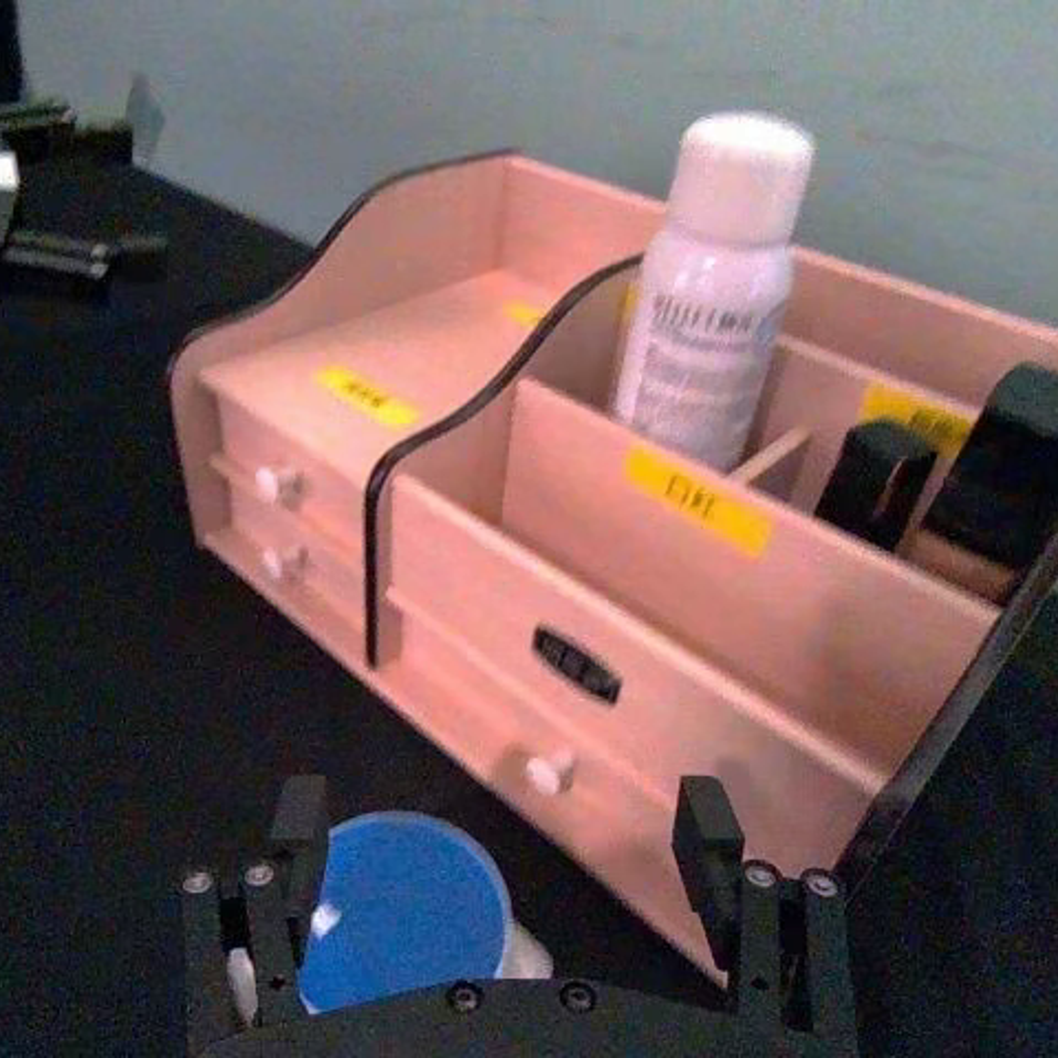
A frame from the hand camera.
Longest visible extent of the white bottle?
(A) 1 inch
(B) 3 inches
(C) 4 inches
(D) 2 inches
C
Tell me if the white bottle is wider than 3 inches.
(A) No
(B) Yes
A
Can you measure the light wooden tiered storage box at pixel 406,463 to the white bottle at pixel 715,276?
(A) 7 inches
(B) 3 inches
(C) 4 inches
C
